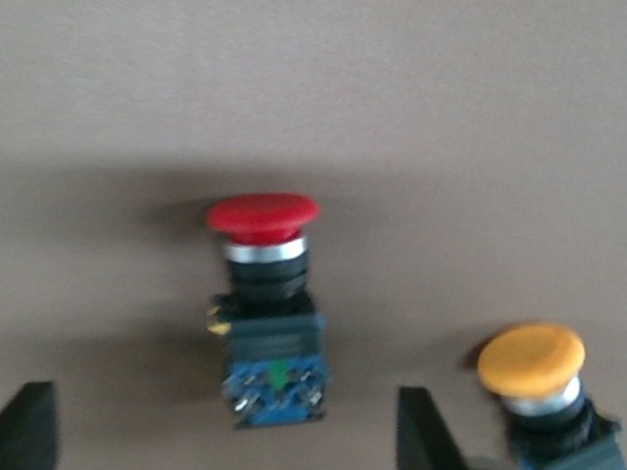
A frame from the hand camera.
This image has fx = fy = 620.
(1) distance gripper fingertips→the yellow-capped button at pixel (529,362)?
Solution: 13 cm
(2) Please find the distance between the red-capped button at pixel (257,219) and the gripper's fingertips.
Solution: 7 cm
